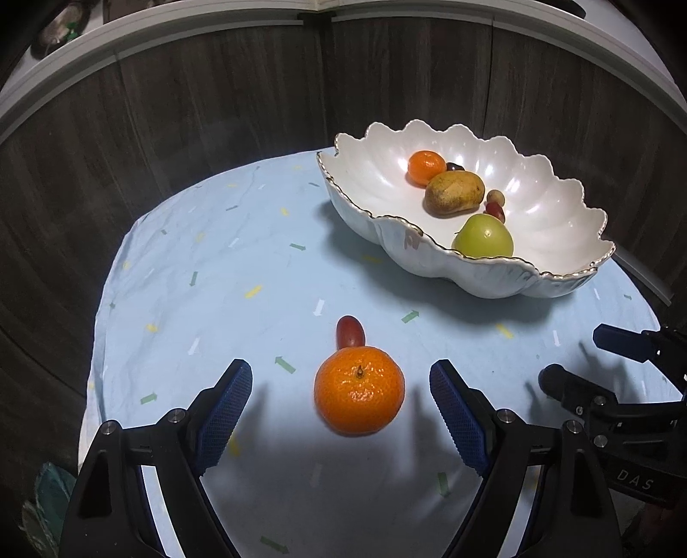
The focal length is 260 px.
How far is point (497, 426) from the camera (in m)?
0.065
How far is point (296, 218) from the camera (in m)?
0.257
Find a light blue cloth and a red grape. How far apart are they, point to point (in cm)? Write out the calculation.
Light blue cloth: at (206, 275), depth ~ 20.9 cm
Red grape: at (350, 332), depth ~ 15.8 cm
Gap in the image plane ~ 12.9 cm
Depth gap = 20.9 - 15.8 = 5.1 cm
Straight-line distance = sqrt(gap in the image plane**2 + depth gap**2) = sqrt(12.9**2 + 5.1**2) = 13.9 cm
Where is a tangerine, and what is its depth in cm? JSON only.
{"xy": [359, 391], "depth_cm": 11.2}
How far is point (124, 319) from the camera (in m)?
0.175
